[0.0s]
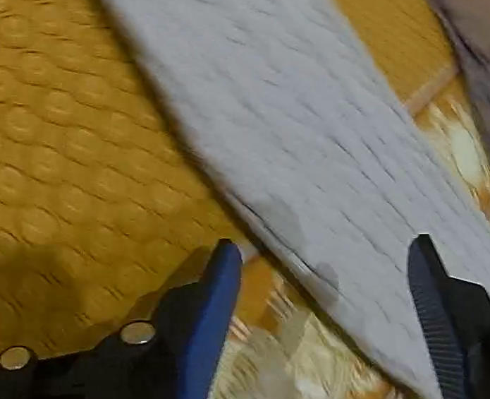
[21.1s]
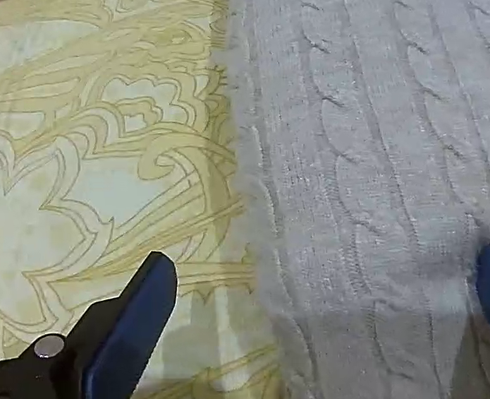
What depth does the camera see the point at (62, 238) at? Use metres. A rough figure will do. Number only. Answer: 0.16
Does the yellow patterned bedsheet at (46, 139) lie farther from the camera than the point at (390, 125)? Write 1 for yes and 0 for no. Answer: 1
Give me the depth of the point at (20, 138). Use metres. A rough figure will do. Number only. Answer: 0.18
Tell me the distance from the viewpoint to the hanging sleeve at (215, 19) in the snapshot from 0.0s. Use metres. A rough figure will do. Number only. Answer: 0.13
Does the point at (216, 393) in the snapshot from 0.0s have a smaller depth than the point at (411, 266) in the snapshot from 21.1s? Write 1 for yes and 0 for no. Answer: 0
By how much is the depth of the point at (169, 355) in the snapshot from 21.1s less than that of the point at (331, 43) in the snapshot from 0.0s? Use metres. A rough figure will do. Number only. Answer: 0.03
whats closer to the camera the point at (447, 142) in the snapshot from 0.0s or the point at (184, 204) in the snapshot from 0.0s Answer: point at (184, 204) in the snapshot from 0.0s
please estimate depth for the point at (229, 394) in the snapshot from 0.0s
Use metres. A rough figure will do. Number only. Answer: 0.13
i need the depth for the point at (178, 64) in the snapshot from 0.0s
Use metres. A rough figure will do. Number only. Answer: 0.12
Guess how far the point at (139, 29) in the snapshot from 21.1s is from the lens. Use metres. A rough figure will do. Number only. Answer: 0.20
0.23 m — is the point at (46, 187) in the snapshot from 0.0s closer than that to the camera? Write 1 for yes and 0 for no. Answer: 1
